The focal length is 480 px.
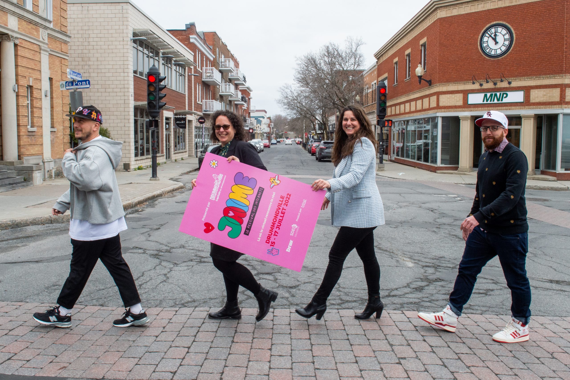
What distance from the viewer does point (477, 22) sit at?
21094 millimetres

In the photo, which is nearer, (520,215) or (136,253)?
(520,215)

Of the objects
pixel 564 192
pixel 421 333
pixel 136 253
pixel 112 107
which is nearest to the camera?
pixel 421 333

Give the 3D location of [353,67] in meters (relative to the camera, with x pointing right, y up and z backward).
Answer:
(5.83, 10.41, -40.59)

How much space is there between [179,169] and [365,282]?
19139 millimetres

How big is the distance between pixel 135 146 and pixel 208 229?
20665 mm

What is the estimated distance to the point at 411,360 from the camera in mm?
3453

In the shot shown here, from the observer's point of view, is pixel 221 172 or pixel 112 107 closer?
pixel 221 172

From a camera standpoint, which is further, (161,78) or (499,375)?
(161,78)

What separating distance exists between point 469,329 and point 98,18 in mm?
22198

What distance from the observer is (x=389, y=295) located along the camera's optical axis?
495 cm

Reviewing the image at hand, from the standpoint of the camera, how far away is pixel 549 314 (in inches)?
176

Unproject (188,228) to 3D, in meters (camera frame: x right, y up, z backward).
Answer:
(-0.81, -0.33, -4.02)

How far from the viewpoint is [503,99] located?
20.7 metres

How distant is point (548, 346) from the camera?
12.2 ft

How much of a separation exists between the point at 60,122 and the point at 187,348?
15.8m

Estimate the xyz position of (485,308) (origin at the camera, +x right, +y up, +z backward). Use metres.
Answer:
(1.94, -1.14, -4.60)

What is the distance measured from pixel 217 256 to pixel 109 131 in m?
19.9

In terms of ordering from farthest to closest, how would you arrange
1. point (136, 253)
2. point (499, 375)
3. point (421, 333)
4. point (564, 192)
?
1. point (564, 192)
2. point (136, 253)
3. point (421, 333)
4. point (499, 375)

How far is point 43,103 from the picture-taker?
1559 centimetres

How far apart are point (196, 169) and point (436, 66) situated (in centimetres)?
1281

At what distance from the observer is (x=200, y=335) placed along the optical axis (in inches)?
151

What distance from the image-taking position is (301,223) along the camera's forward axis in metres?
3.97
